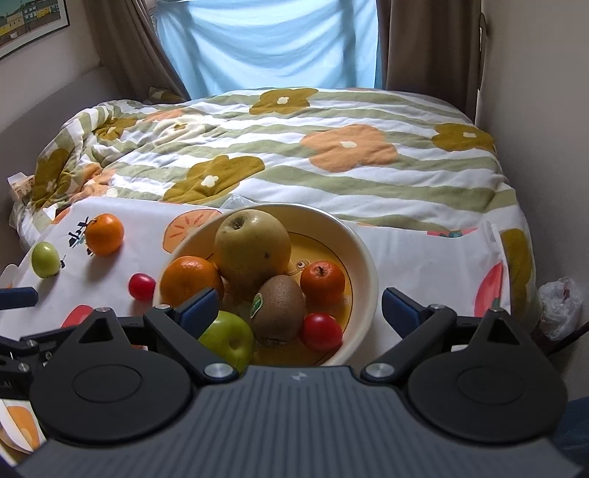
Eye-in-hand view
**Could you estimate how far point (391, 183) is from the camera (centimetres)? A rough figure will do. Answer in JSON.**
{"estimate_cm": 64}

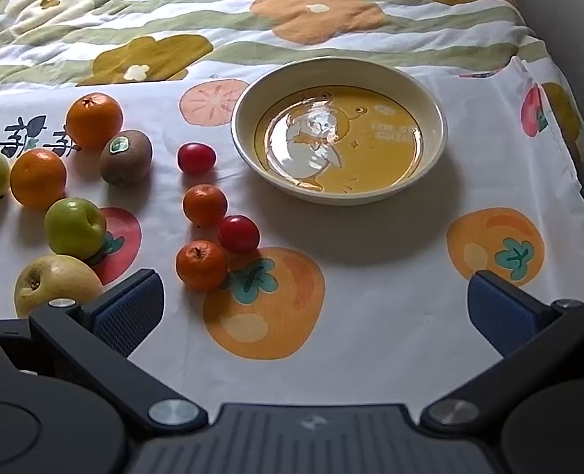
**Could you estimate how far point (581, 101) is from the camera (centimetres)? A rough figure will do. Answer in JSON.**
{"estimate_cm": 98}

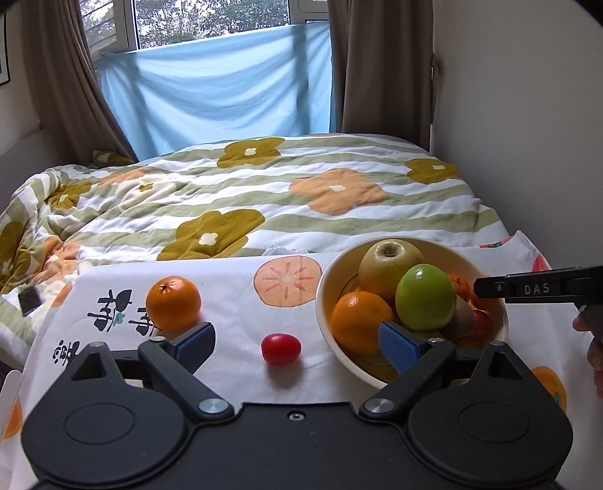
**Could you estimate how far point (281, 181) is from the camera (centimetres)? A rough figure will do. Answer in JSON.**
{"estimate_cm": 90}

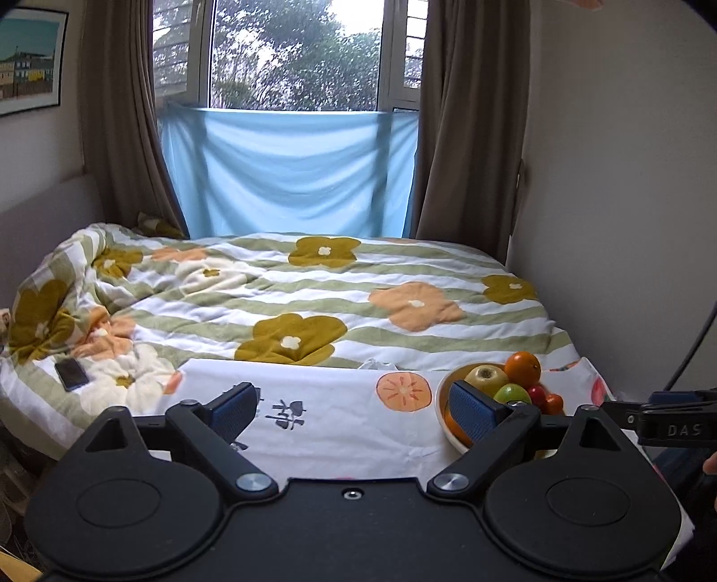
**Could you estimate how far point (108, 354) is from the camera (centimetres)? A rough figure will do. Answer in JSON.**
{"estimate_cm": 75}

